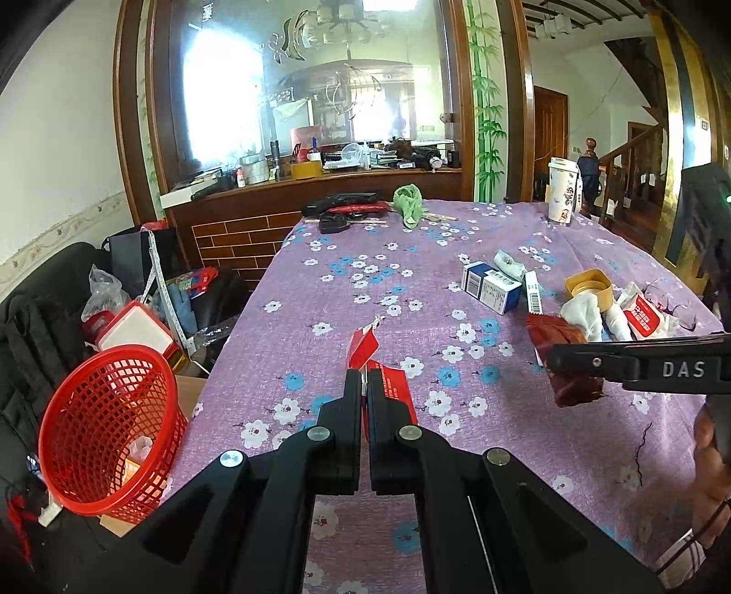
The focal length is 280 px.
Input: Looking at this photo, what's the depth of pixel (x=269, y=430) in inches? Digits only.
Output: 8.1
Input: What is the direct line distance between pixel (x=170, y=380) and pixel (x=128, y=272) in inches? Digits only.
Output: 37.6
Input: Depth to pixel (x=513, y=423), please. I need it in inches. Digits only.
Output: 7.6
